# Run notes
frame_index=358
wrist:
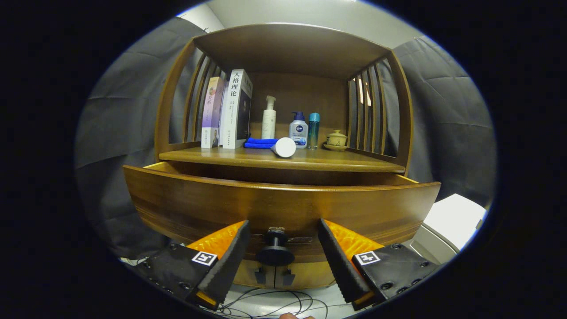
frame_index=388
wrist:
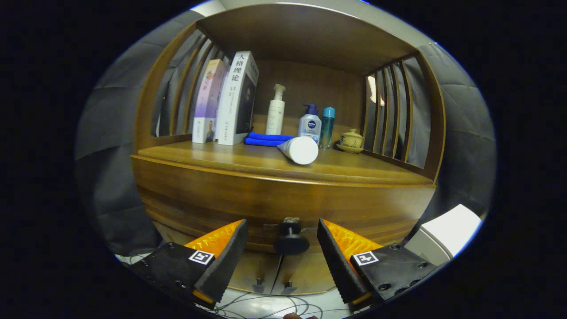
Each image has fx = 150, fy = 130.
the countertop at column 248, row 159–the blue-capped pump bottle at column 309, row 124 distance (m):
0.249
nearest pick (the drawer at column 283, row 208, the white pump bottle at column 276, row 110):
drawer
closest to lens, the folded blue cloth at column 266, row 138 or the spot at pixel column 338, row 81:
folded blue cloth at column 266, row 138
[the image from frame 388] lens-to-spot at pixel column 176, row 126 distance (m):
0.244
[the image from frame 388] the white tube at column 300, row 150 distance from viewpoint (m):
0.172
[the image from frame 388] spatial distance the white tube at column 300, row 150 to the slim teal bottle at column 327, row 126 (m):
0.262
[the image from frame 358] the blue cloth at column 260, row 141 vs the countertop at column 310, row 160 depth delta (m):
0.147
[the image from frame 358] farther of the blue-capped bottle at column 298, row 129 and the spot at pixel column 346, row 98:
spot at pixel column 346, row 98
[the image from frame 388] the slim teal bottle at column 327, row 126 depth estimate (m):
0.390
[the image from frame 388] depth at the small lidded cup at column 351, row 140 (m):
0.394
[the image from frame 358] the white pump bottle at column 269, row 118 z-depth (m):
0.443
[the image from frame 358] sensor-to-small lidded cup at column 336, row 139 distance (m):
0.469
